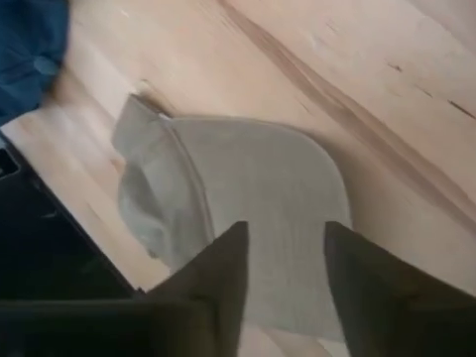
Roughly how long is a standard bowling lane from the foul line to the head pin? About 60 feet (18 metres)
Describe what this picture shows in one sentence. A greyish-beige piece of fabric, partly folded over on its left side, lies on a light wooden surface, with dark gripper fingers in front and dark objects at the left edge.
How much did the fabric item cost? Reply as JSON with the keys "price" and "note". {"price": null, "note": "The price can't be told from the photo."}
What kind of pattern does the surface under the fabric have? Wood grain with darker streaks
Give me the depth of the point located at (232, 212). (Unit: millimetres) Roughly is fine. Return JSON. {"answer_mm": 178}
left/right distance from the fingertips to the point located at (232, 212)
(Unit: millimetres) Roughly is fine. Return JSON. Use signs: + is left. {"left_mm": 25}
